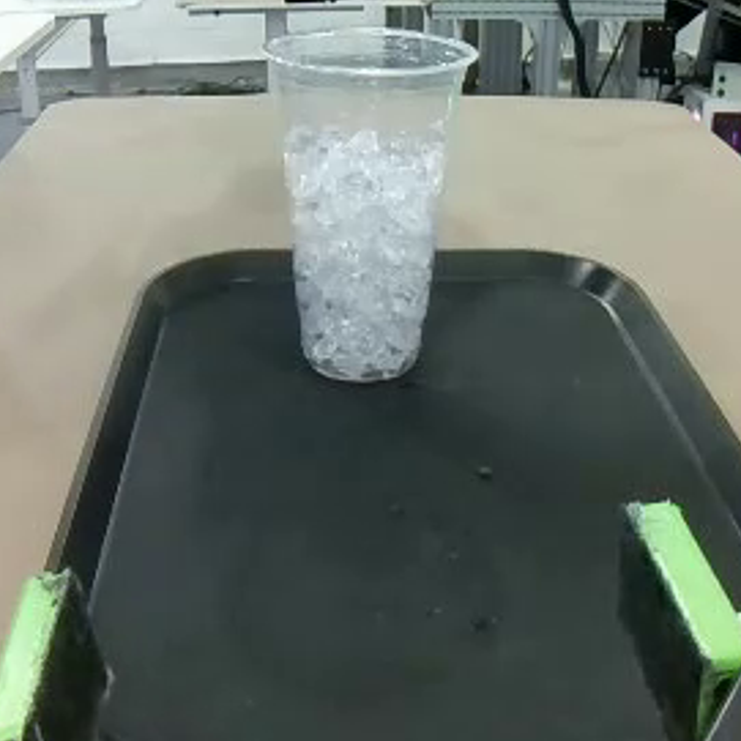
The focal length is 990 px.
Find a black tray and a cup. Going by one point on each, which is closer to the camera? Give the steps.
Black tray: at (351, 583), depth ~ 33.6 cm
Cup: at (367, 97), depth ~ 38.5 cm
Comparison: 33.6 < 38.5
Closer to the camera: black tray
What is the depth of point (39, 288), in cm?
54.4
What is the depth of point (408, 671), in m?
0.299
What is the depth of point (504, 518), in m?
0.366
